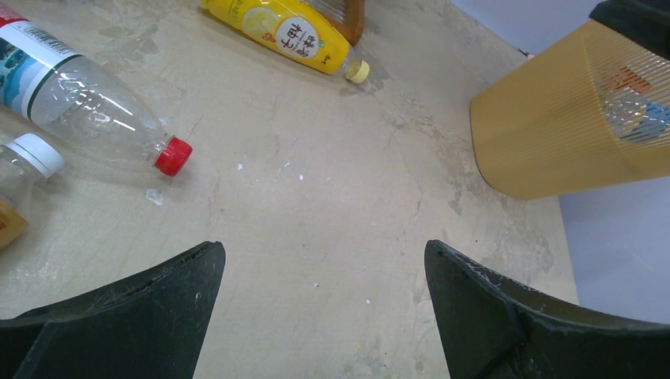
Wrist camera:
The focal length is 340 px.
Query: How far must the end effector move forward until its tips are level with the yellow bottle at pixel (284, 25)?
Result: Roughly 12.0 inches.
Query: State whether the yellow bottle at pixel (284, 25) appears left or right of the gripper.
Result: Left.
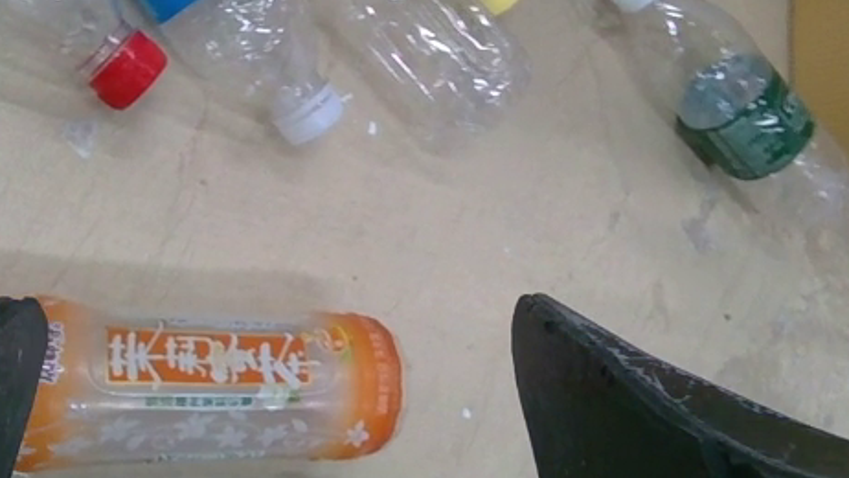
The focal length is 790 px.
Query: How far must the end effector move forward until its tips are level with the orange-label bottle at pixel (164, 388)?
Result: Roughly 2.3 inches.
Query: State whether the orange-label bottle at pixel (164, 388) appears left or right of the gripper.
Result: Left.
